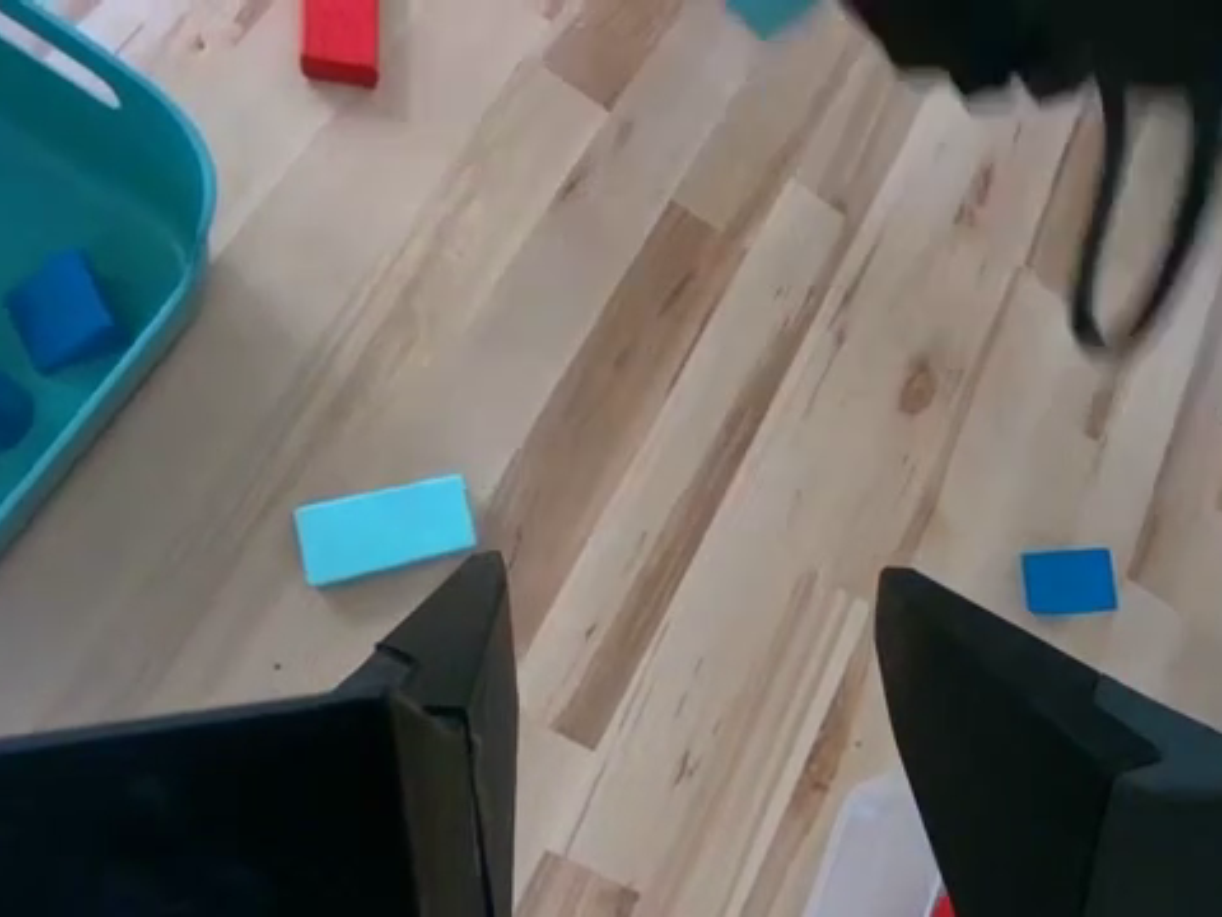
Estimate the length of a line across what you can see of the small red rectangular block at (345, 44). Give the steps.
Actual size ~ 2.8 cm
Edges: (304, 44), (378, 44)
Apparent size = 378 - 304 = 74 px
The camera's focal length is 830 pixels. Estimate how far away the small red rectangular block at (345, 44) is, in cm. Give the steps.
Distance = focal length * actual size / apparent size = 830 * 2.8 / 74 = 31.4 cm
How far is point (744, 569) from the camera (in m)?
0.369
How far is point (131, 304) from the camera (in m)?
0.299
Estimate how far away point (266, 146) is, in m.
0.327
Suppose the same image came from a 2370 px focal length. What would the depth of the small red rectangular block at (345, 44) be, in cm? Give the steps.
Distance = focal length * actual size / apparent size = 2370 * 2.8 / 74 = 89.7 cm
